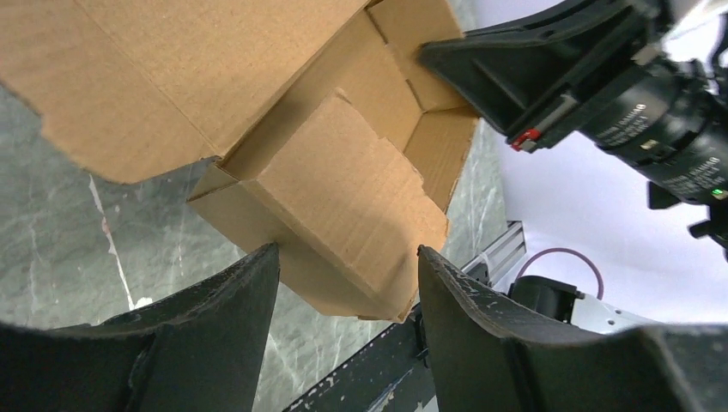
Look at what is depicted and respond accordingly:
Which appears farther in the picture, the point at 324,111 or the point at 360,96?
the point at 360,96

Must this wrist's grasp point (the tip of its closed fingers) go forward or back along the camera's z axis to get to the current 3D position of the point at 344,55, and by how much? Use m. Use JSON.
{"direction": "forward", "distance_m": 0.077}

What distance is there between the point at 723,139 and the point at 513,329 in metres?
0.23

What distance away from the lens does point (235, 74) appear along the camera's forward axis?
115 mm

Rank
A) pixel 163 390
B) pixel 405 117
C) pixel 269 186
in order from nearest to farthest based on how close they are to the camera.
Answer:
pixel 163 390, pixel 269 186, pixel 405 117

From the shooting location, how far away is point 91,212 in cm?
21.6

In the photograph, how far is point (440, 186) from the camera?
0.743ft

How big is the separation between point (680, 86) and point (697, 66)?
18 mm

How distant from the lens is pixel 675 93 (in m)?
0.20

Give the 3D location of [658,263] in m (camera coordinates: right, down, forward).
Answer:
(0.484, 0.089, 0.599)

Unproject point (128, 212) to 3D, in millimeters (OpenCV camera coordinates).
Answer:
(-147, 3, 230)

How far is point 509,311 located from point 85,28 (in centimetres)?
11.9

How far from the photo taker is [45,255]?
200 millimetres

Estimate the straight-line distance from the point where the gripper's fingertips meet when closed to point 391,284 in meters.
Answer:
0.02

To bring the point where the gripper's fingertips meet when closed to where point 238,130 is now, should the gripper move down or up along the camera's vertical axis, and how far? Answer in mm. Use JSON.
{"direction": "up", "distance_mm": 42}

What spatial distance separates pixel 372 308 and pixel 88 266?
0.17 metres

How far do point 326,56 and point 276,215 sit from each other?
127 millimetres

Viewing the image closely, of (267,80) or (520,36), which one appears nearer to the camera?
(267,80)

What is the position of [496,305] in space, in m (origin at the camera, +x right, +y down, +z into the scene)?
(0.032, 0.023, 0.087)

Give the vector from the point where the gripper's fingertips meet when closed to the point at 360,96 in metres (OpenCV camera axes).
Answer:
(0.004, -0.088, 0.083)

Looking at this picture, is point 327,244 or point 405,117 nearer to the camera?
point 327,244

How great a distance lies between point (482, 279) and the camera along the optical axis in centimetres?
57.5

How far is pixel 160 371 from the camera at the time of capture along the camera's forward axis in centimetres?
6.1

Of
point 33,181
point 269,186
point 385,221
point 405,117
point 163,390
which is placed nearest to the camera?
point 163,390

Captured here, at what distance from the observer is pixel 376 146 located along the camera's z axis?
0.15 metres

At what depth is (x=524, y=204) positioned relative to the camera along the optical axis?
0.72 metres
